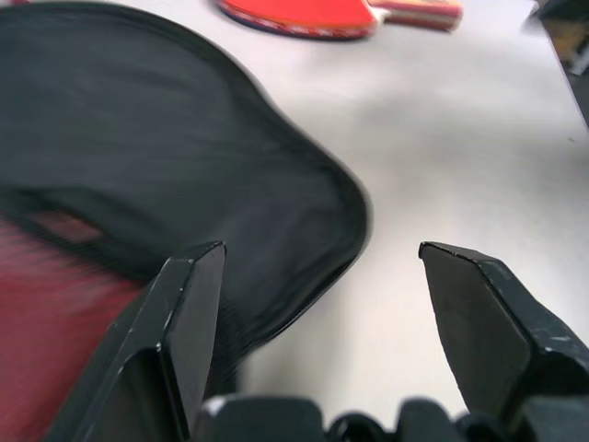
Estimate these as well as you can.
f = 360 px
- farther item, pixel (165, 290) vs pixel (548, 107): pixel (548, 107)
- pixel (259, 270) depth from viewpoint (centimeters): 16
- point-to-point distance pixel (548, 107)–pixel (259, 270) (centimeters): 31
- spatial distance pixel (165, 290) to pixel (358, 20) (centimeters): 35
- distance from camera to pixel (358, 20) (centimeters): 34
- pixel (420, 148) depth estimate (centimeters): 24
